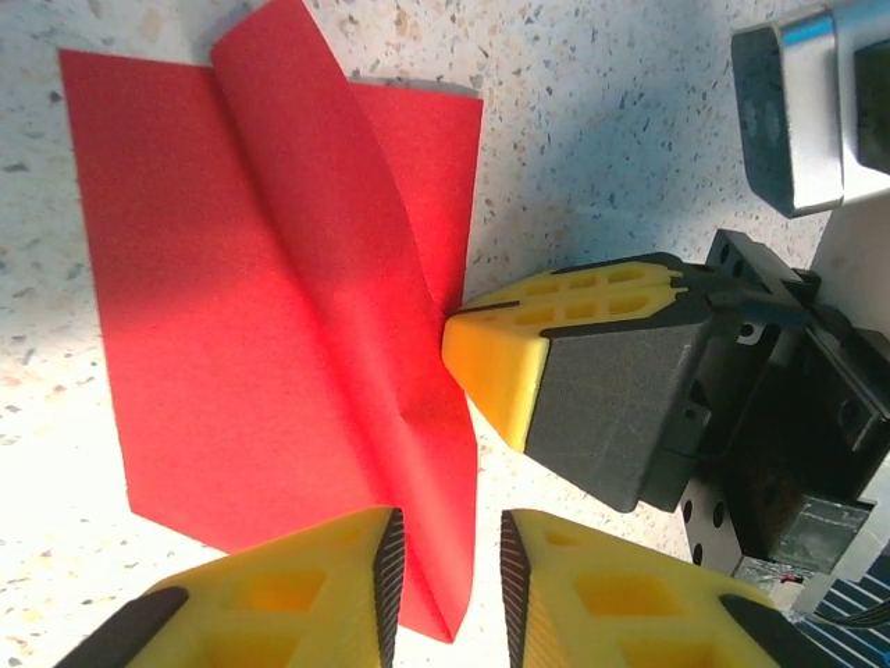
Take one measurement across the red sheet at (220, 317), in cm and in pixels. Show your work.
Actual size ≈ 8.4 cm
Edge pixels: (100, 316), (441, 320)
Apparent size = √((441 - 100)² + (320 - 316)²) = 341 px
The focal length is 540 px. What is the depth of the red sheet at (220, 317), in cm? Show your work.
Depth = focal length × actual size / apparent size = 540 × 8.4 / 341 = 13.3 cm
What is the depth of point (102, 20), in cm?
9.5
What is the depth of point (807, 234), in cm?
29.9
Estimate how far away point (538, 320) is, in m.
0.148
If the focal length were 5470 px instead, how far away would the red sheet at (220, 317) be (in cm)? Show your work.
Depth = focal length × actual size / apparent size = 5470 × 8.4 / 341 = 134.7 cm
